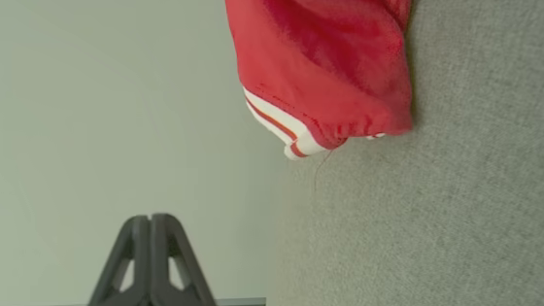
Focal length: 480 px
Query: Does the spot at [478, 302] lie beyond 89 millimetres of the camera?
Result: yes
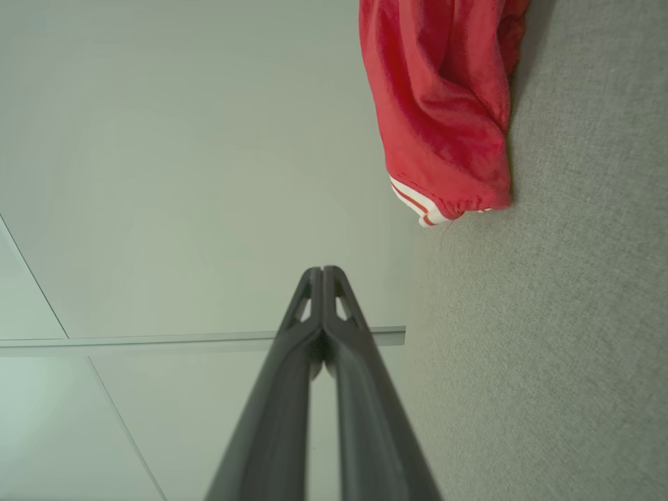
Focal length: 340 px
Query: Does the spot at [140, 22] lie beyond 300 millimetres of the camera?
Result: yes
